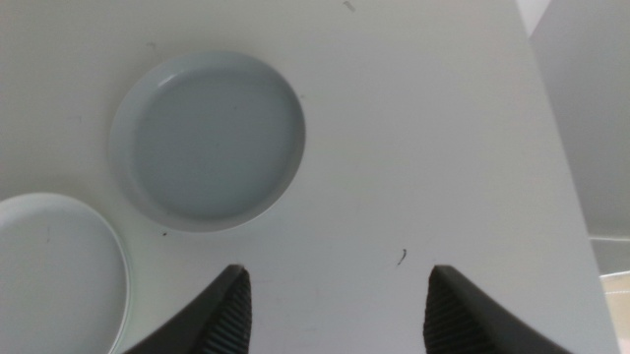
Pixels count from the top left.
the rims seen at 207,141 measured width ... 18 cm
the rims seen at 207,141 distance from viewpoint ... 43 cm
